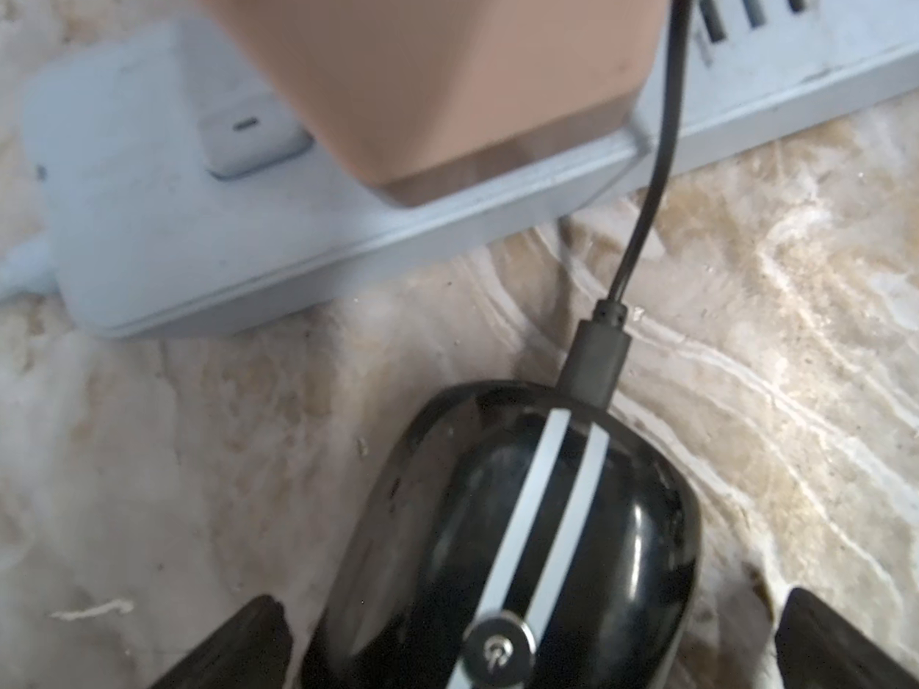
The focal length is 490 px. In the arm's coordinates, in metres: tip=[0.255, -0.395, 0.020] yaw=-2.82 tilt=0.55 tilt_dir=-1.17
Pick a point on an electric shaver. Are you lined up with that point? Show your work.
Electric shaver: pixel (562, 506)
Going straight down, the gripper lands at: (532, 616)
Error right in the picture: about 0.006 m
Error up in the picture: about 0.027 m
Picture right, in the arm's axes = (cos(yaw), sin(yaw)) = (cos(-2.82), sin(-2.82)) = (-0.949, -0.316)
Picture up, in the arm's axes = (-sin(yaw), cos(yaw)) = (0.316, -0.949)
Move = error right * picture right + error up * picture up = 0.006 * (-0.949, -0.316) + 0.027 * (0.316, -0.949) = (0.003, -0.028) m
New position = tip + move = (0.255, -0.395) + (0.003, -0.028) = (0.258, -0.423) m
Distance to move = sqrt(0.003^2 + (-0.028)^2) = 0.028 m
Lined up (within 0.02 m)? 0.028 >= 0.02, so no
